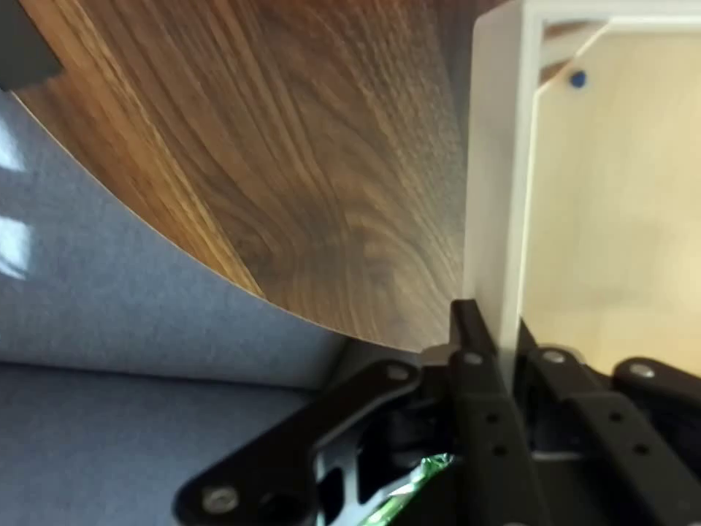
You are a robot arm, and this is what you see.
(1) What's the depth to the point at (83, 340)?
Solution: It's 1.121 m away.
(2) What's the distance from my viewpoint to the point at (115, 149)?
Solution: Maybe 0.263 m.
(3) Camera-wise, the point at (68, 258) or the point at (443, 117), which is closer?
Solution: The point at (443, 117) is closer to the camera.
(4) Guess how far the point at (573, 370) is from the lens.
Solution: The depth is 0.119 m.
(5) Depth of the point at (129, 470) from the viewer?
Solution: I'd estimate 1.066 m.
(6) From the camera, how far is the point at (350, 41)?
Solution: It's 0.250 m away.
